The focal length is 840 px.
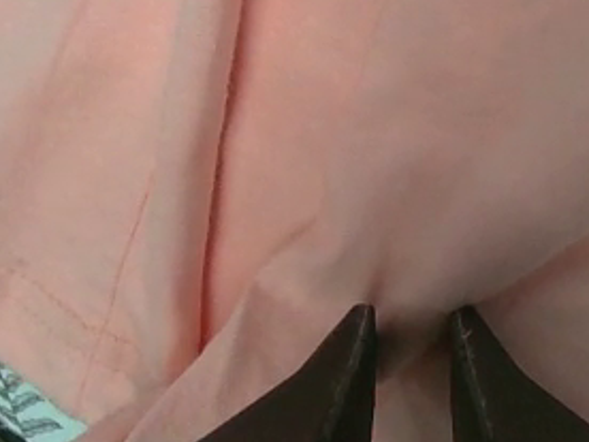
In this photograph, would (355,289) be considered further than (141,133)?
No

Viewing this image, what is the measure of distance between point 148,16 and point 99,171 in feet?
0.107

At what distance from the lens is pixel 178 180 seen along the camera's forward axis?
0.515 ft

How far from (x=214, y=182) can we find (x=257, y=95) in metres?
0.019

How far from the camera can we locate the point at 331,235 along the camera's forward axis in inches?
5.68

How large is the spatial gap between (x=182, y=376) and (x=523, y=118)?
0.083 metres

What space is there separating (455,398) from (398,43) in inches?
2.23

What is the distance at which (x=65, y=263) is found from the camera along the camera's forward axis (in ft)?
0.593

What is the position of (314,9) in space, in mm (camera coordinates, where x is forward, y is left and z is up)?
(143, -4, 36)

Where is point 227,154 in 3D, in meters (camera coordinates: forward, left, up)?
(0.157, 0.012, 0.012)

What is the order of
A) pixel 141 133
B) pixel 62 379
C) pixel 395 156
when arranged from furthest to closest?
pixel 62 379 → pixel 141 133 → pixel 395 156

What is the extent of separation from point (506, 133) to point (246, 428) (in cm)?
6.1

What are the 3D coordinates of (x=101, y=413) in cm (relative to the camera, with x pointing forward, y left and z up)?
(18.4, 4.0, -4.0)

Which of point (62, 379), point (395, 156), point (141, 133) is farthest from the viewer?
point (62, 379)

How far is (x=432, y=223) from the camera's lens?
133 millimetres

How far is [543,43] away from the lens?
12.1 cm

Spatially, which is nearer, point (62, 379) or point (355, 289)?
point (355, 289)

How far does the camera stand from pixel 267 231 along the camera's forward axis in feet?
0.510

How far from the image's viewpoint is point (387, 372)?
0.483 ft

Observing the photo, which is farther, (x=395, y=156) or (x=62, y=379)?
(x=62, y=379)

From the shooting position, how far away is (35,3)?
0.553 ft

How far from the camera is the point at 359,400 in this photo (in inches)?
4.31

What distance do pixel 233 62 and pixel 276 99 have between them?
0.034ft
